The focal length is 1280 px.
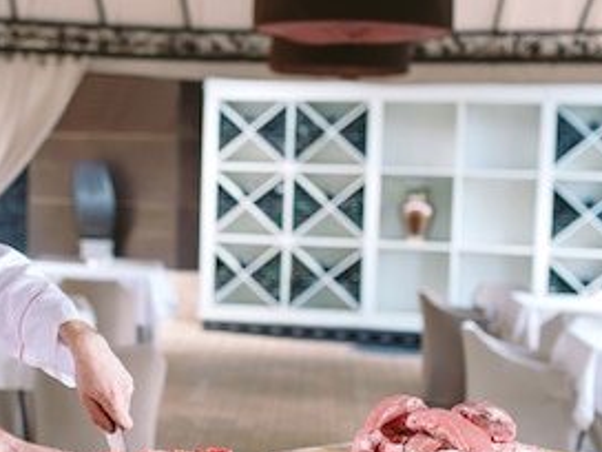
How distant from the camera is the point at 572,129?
1148cm

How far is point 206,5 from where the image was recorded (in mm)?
10836

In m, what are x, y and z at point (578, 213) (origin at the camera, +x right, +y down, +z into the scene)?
(2.37, -0.09, 11.41)

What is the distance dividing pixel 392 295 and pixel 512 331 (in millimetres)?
3905

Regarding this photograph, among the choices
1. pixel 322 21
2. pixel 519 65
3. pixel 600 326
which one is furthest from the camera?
pixel 519 65

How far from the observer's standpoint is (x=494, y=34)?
10.9 meters

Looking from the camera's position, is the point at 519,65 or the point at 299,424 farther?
the point at 519,65

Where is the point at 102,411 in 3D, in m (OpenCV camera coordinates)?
(-0.33, 0.31, 2.10)

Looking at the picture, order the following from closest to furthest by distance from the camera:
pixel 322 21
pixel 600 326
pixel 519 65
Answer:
pixel 322 21 → pixel 600 326 → pixel 519 65

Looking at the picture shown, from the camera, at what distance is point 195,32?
36.1ft

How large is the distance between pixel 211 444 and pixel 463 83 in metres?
5.00

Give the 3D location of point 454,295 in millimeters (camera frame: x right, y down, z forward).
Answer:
(1352, 623, 11568)

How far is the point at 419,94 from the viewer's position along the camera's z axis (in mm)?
11517

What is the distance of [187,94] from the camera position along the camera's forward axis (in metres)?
12.3

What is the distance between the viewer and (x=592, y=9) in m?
10.6

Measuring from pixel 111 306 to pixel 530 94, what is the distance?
5297mm

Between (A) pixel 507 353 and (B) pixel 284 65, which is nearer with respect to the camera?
(A) pixel 507 353

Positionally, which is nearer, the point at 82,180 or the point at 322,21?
the point at 322,21

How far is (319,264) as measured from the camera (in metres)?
11.8

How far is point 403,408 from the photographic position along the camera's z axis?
2.42 m

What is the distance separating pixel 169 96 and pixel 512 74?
3.33 metres

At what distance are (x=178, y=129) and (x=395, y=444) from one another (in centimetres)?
1014

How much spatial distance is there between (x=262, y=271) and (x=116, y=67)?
2.37 metres
